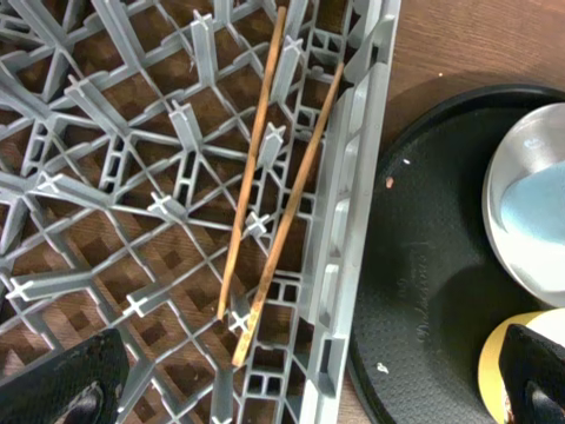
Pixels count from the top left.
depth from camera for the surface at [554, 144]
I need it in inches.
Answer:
About 13.3 inches
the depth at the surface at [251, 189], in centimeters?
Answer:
About 29.2 centimeters
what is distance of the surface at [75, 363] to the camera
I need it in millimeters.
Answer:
About 80 millimeters
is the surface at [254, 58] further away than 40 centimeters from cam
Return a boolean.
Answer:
False
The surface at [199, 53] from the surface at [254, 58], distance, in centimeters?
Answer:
About 6.3 centimeters
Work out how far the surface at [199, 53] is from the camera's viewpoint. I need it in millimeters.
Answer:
About 249 millimeters
